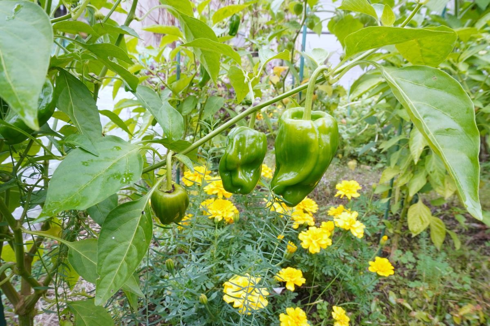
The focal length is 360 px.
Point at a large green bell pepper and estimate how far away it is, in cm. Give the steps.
Location: (303, 153)
Edges: (286, 204), (315, 111)
Size in the image = √((315 − 286)² + (204 − 111)²) = 97 px
Real size ≈ 9.0 cm
Depth = focal length × real size / size in the image = 360 × 9.0 / 97 = 33.4 cm
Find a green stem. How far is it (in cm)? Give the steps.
Location: (234, 121)
Edges: (143, 172), (322, 77)
Size in the image = √((322 − 143)² + (172 − 77)²) = 203 px
Real size ≈ 18.7 cm
Depth = focal length × real size / size in the image = 360 × 18.7 / 203 = 33.2 cm
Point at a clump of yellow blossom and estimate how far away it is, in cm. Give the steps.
Location: (245, 293)
Edges: (223, 284), (268, 302)
Size in the image = √((268 − 223)² + (302 − 284)²) = 48 px
Real size ≈ 7.2 cm
Depth = focal length × real size / size in the image = 360 × 7.2 / 48 = 54.0 cm
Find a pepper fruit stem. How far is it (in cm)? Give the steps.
Location: (311, 91)
Edges: (303, 119), (320, 65)
Size in the image = √((320 − 303)² + (119 − 65)²) = 57 px
Real size ≈ 4.9 cm
Depth = focal length × real size / size in the image = 360 × 4.9 / 57 = 30.9 cm
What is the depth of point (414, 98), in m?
0.275
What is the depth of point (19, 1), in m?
0.200
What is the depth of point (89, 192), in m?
0.251
